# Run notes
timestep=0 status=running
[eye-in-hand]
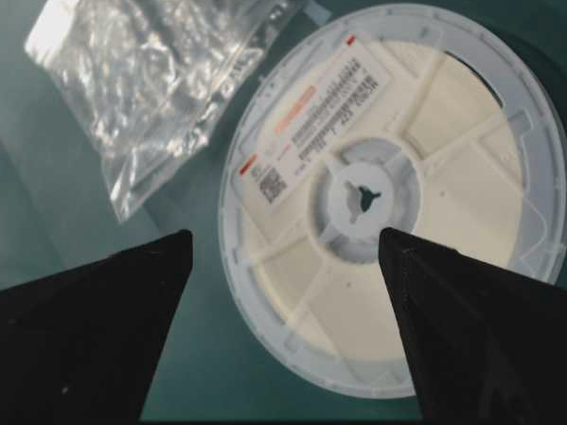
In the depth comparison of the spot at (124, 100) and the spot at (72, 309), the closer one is the spot at (72, 309).
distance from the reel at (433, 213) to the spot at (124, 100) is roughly 23.6 cm
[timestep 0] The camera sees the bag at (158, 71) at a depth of 38.8 cm.
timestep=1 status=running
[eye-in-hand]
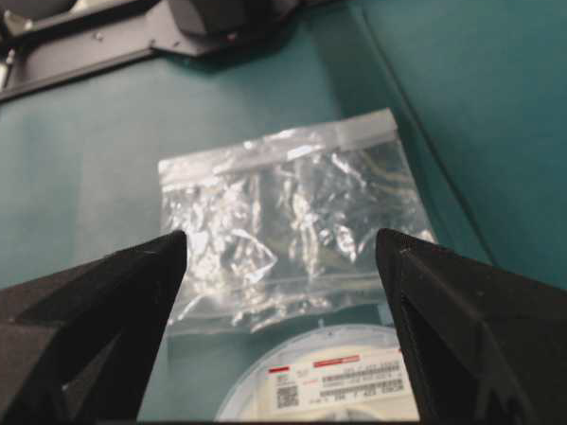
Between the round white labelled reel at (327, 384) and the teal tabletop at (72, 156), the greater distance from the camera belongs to the teal tabletop.
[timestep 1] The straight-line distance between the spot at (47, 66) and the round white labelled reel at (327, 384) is 61.1 cm.
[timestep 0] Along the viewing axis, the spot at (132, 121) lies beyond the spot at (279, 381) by 8.5 cm.
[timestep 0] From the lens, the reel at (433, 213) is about 25.9 cm away.
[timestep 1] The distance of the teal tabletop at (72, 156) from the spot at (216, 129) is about 16.0 cm.
